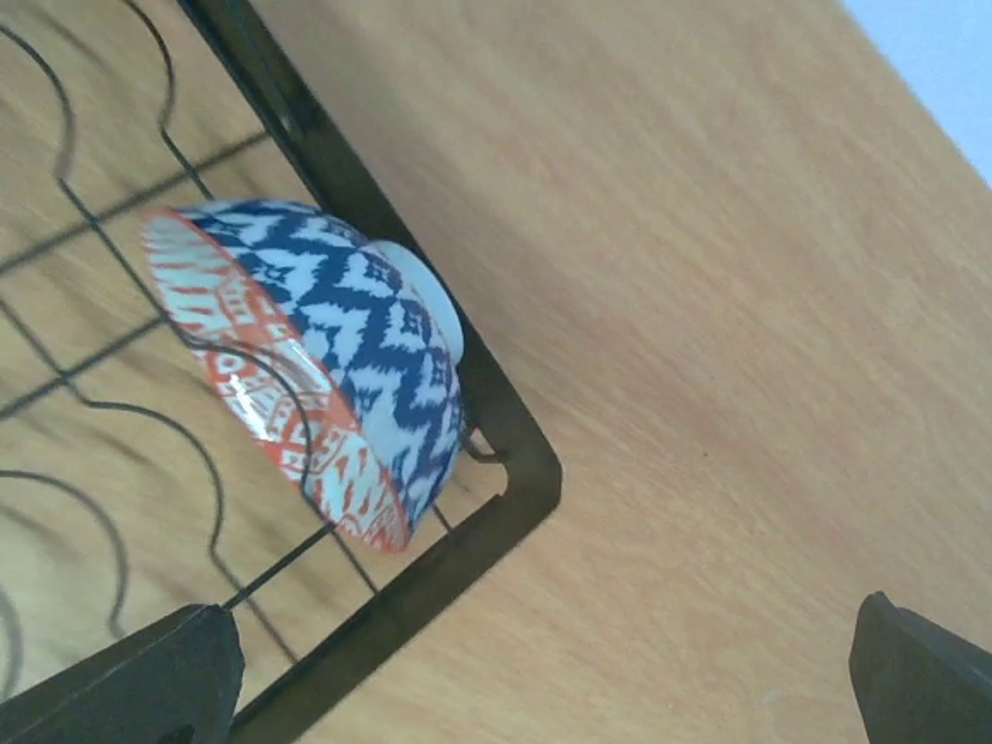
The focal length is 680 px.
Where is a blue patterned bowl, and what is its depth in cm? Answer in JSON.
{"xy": [271, 281], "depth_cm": 14.9}
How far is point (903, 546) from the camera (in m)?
0.396
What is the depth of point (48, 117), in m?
0.229
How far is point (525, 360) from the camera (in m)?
0.302
